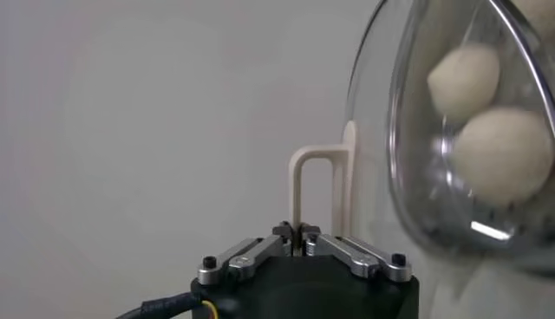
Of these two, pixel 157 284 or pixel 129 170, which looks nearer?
pixel 129 170

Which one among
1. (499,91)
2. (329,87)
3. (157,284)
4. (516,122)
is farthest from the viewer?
(157,284)

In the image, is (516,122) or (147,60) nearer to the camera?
(516,122)

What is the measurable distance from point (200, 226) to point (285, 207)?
0.613 feet

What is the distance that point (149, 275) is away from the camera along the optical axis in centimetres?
63.8

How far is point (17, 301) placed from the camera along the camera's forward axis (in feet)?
2.177

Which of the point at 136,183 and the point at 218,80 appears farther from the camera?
the point at 136,183

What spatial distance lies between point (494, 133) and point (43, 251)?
0.842 meters

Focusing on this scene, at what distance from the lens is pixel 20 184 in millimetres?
603

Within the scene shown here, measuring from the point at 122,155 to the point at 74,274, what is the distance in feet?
1.031

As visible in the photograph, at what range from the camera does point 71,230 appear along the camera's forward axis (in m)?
0.620

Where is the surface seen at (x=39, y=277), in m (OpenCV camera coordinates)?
(-0.555, 0.266, 0.650)

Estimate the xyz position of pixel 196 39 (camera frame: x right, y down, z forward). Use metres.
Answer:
(-0.156, -0.228, 0.527)

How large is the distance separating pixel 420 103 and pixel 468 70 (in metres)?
0.065

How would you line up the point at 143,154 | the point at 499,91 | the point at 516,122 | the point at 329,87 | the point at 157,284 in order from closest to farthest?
the point at 516,122 < the point at 499,91 < the point at 329,87 < the point at 143,154 < the point at 157,284

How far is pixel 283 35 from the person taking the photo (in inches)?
20.43

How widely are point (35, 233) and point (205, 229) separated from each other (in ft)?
1.253

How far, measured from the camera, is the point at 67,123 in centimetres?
57.0

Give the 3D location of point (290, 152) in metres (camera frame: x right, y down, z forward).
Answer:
(0.021, -0.018, 0.564)

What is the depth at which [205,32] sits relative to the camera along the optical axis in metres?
0.524

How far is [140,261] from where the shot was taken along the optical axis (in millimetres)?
631

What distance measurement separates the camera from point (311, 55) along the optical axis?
52.4cm

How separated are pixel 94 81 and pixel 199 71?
0.208 meters
